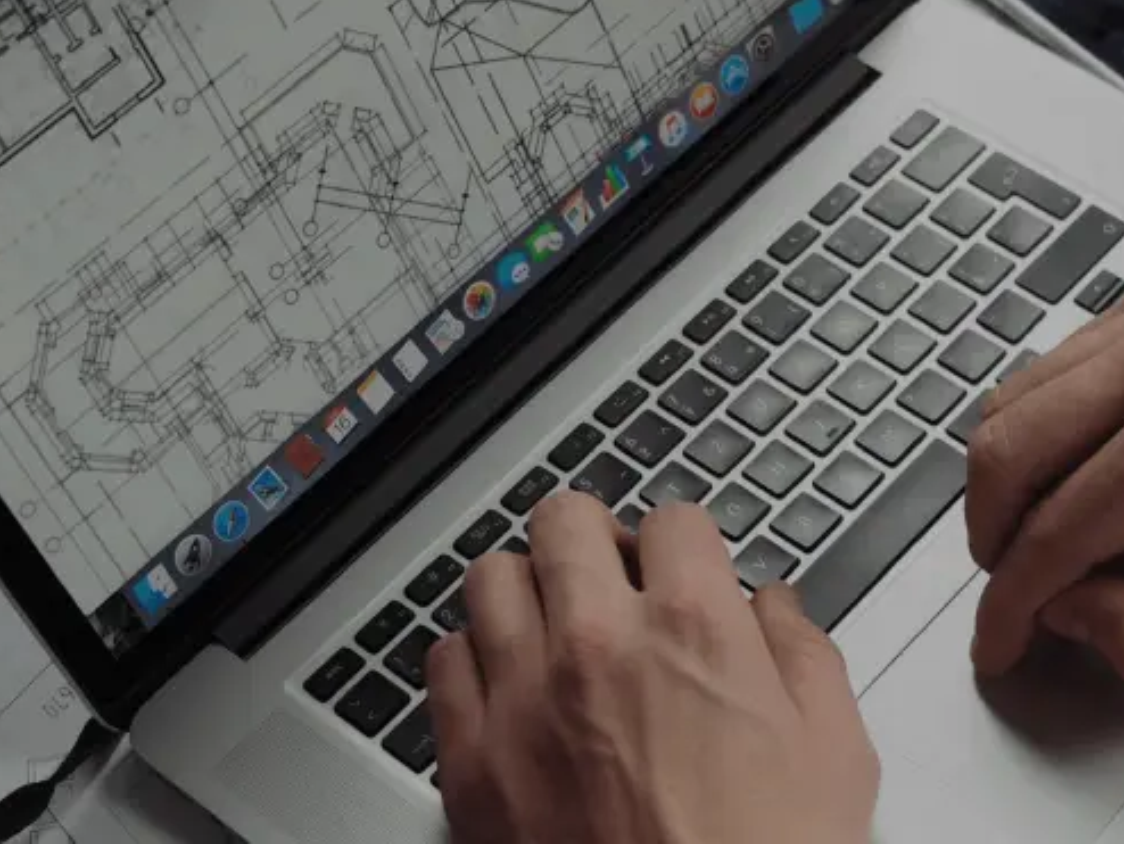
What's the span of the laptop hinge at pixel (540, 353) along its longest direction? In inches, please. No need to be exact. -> 10
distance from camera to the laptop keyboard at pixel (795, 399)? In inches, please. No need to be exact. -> 32
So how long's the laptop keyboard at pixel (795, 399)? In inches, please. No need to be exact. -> 10
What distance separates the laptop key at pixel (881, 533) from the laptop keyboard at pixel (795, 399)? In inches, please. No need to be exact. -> 2
